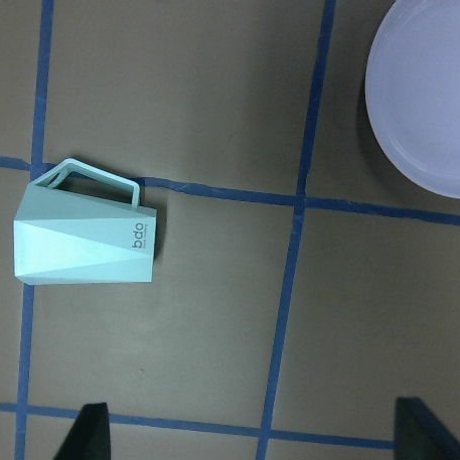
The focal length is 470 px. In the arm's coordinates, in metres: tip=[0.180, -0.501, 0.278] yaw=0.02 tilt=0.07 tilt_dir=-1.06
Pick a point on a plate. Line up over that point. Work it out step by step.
Plate: at (448, 81)
Going straight down, the gripper lands at: (215, 252)
Error right in the picture: about 0.208 m
Error up in the picture: about 0.155 m
Picture right, in the arm's axes = (cos(yaw), sin(yaw)) = (cos(0.02), sin(0.02)) = (1.000, 0.020)
Picture up, in the arm's axes = (-sin(yaw), cos(yaw)) = (-0.020, 1.000)
Move = error right * picture right + error up * picture up = 0.208 * (1.000, 0.020) + 0.155 * (-0.020, 1.000) = (0.205, 0.159) m
Target = tip + move = (0.180, -0.501) + (0.205, 0.159) = (0.385, -0.342) m
Distance to move = sqrt(0.205^2 + 0.159^2) = 0.259 m
Lined up already (within 0.02 m)? 0.259 >= 0.02, so no
